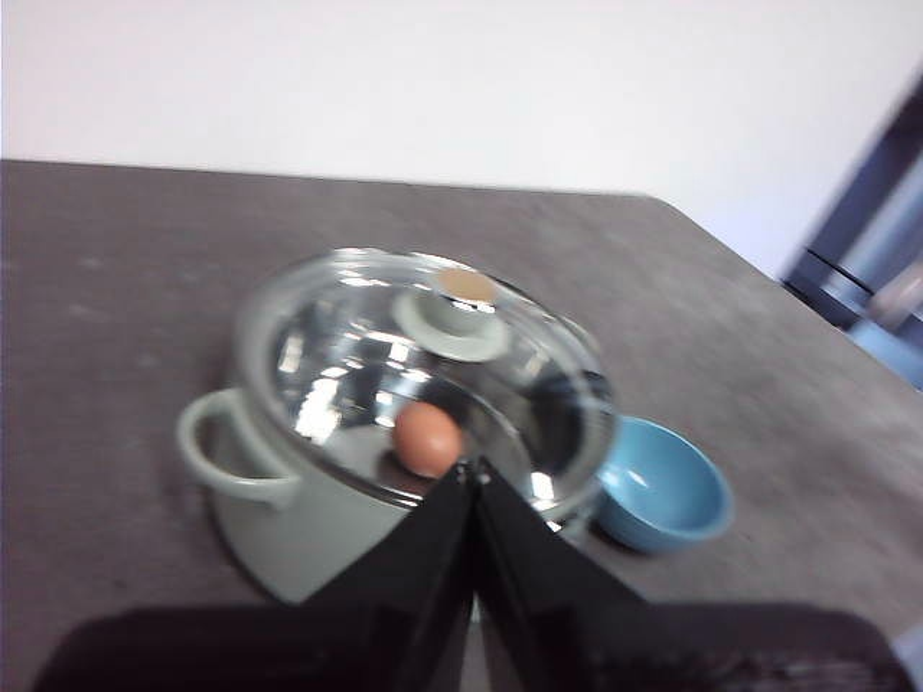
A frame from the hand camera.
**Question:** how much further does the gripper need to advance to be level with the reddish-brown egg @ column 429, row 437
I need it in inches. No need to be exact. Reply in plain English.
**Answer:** About 11 inches, forward only.

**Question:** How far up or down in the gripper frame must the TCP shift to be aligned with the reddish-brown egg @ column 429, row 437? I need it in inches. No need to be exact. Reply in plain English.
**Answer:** You'd move 6 inches down.

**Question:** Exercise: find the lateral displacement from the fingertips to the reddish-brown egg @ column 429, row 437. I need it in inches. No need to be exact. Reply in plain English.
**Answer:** About 1 inch to the left, I think.

